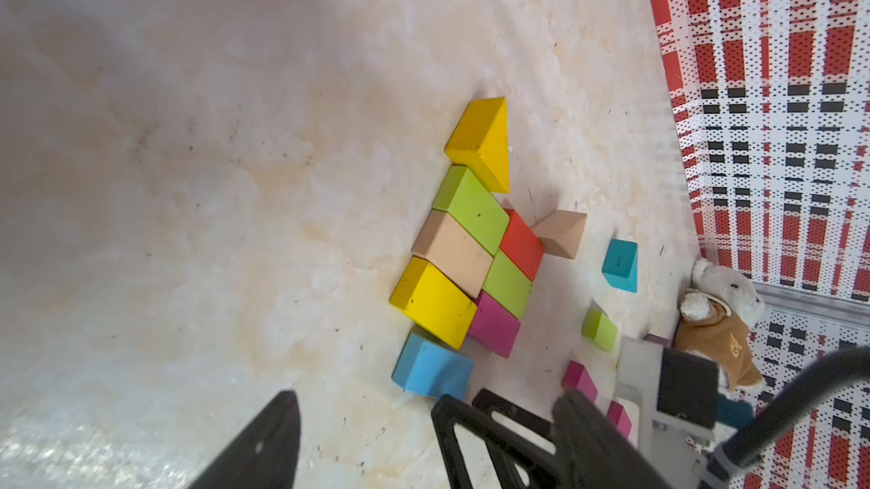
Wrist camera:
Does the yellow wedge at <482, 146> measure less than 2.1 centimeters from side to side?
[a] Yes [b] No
[b] No
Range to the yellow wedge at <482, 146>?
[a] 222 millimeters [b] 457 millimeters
[a] 222 millimeters
